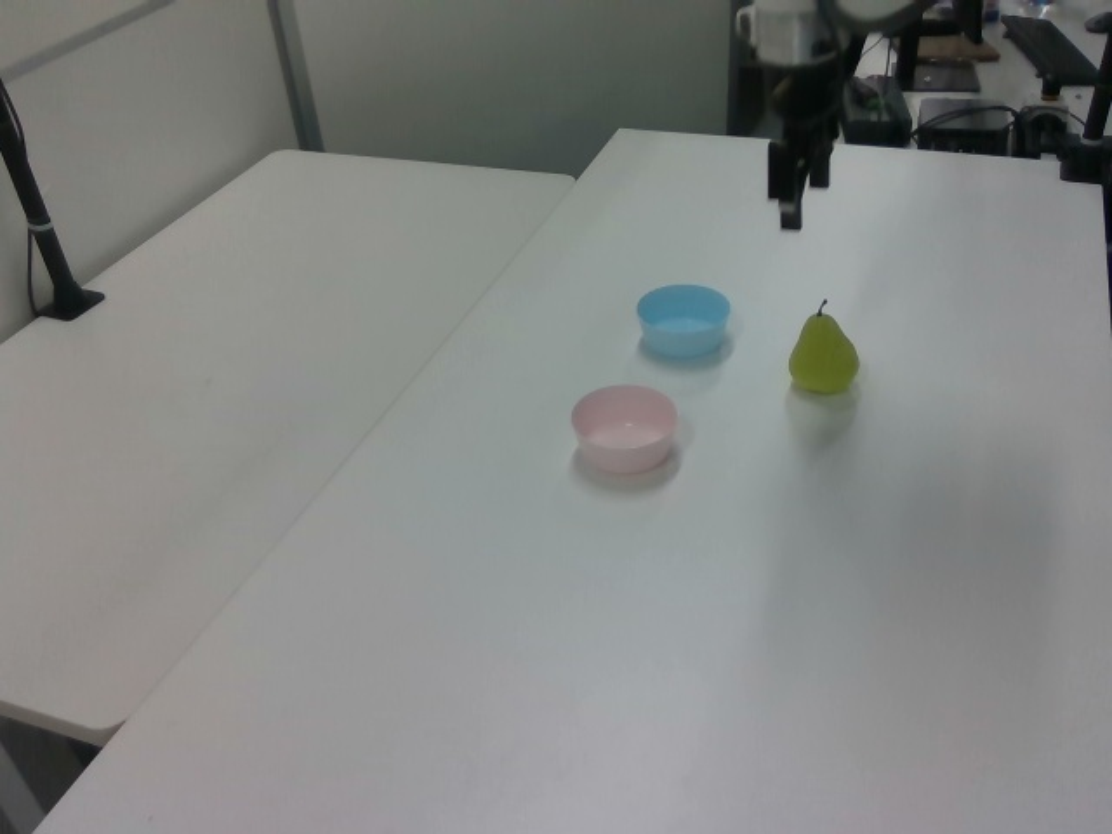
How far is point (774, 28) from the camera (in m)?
0.98
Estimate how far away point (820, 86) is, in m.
1.01
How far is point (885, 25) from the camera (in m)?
0.87
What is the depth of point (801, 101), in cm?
101.9
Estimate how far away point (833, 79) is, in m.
1.01
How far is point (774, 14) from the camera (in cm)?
97.4
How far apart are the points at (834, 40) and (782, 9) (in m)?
0.06
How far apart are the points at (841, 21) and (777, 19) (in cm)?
10.3
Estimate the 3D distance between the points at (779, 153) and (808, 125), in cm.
5.0
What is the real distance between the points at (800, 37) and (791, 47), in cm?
1.2
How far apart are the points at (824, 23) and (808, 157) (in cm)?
13.3
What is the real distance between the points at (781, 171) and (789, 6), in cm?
15.2
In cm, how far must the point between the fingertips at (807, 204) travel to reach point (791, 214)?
5.9
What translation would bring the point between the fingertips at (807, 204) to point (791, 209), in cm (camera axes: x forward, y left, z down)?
-5.2, 2.8, 1.6
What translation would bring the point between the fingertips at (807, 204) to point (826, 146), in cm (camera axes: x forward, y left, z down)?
-0.8, -1.8, -5.9
